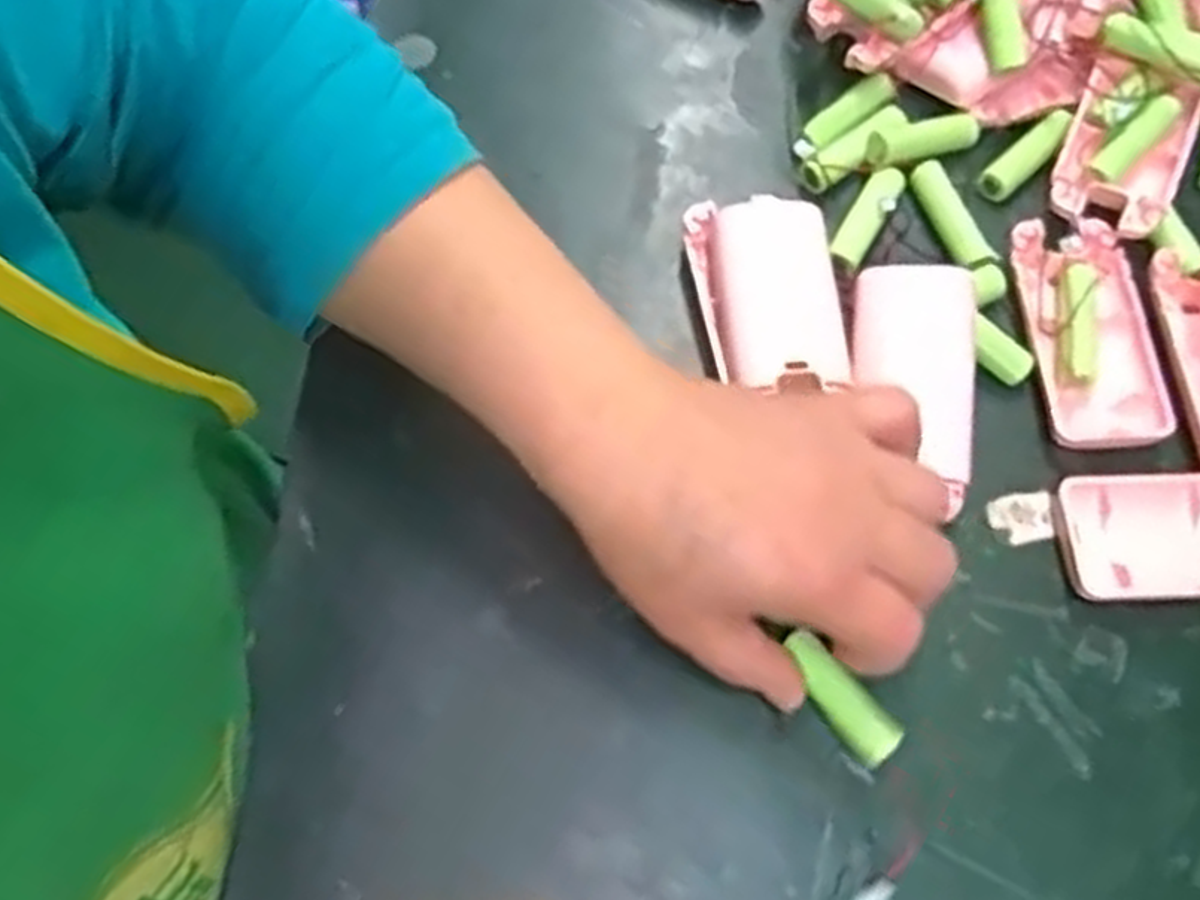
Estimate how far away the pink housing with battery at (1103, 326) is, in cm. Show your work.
Endpoints: (1039, 219), (1096, 450)
Actual size ≈ 9.2 cm
Apparent size = sqrt((1096 - 1039)^2 + (450 - 219)^2) = 238 px
Focal length ≈ 1170 px
Depth = focal length * actual size / apparent size = 1170 * 9.2 / 238 = 45.2 cm
